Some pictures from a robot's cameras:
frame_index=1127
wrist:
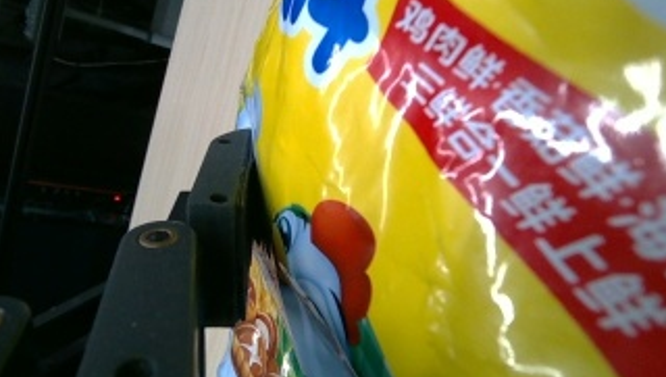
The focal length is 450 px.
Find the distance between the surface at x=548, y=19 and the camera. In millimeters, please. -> 48 mm
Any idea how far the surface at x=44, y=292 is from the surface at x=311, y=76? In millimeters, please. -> 1642 mm
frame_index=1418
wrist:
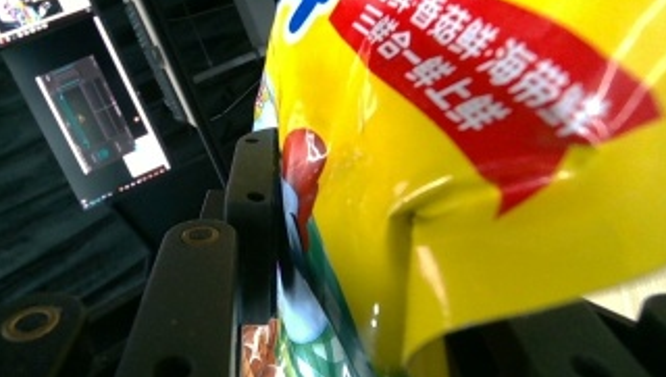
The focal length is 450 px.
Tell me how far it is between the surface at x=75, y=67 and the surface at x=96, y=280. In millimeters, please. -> 977 mm
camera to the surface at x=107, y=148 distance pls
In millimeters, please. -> 1561 mm
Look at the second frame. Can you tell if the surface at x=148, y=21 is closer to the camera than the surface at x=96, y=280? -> yes
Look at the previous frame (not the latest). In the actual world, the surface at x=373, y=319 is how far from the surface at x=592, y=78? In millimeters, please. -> 40 mm
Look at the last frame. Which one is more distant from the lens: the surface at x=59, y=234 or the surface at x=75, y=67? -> the surface at x=59, y=234
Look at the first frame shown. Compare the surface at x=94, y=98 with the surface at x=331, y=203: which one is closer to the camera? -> the surface at x=331, y=203
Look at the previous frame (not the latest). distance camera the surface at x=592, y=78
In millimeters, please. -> 46 mm
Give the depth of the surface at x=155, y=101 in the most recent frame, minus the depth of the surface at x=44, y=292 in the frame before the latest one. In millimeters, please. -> 240 mm
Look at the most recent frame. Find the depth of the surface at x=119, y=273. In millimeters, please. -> 1975 mm
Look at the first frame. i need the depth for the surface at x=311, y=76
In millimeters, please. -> 72 mm
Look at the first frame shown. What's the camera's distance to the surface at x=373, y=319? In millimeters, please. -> 65 mm
